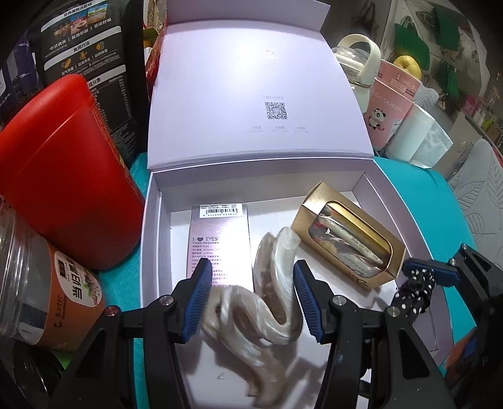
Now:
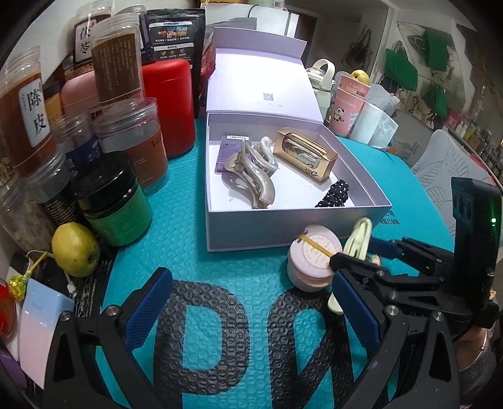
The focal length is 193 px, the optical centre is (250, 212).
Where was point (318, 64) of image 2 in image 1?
[347, 42]
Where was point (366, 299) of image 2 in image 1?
on the gripper
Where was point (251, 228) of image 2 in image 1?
out of view
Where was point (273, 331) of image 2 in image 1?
out of view
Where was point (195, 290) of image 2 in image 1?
out of view
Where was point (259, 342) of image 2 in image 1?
out of view
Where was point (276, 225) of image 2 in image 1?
out of view
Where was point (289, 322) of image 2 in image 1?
out of view
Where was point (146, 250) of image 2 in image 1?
out of view
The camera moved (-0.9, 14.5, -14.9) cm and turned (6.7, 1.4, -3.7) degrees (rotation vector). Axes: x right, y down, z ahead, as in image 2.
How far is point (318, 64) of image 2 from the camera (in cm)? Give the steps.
Match in image 1: (347, 42)
Lens distortion: too large to triangulate
Depth ≈ 36.4 cm
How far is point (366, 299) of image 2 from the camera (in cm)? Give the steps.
Match in image 1: it moves with the camera, so can't triangulate
Depth ≈ 7.3 cm
